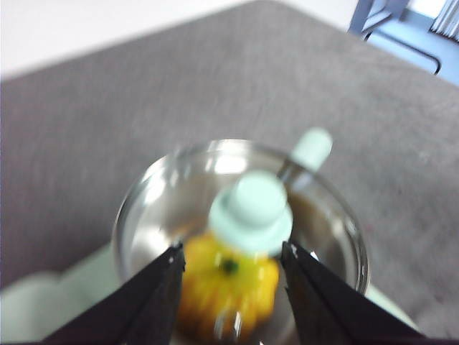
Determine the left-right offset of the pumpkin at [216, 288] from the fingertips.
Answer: 1.3 cm left
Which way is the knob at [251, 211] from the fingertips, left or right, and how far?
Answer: 0.8 cm right
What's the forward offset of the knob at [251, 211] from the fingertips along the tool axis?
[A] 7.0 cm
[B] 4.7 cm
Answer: B
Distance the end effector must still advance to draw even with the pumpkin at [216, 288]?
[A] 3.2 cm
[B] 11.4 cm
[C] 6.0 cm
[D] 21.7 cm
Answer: C
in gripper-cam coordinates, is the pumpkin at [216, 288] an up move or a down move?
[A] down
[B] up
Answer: A
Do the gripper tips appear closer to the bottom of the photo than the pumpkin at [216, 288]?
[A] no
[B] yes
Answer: A
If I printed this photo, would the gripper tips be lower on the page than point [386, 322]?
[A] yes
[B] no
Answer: B
